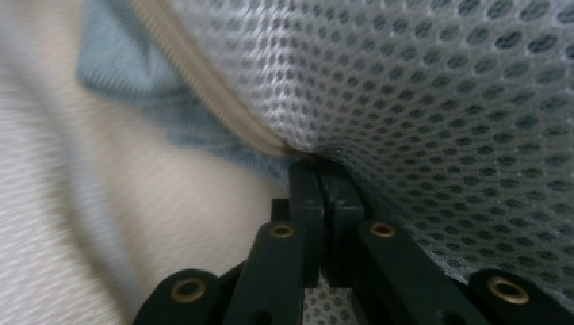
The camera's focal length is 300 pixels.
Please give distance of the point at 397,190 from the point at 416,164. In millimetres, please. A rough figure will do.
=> 9 millimetres
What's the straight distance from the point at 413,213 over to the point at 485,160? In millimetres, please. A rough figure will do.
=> 23 millimetres
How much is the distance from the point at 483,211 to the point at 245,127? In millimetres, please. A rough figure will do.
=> 65 millimetres
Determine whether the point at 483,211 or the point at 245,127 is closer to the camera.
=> the point at 483,211
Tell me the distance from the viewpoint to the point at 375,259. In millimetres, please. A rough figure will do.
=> 61 millimetres
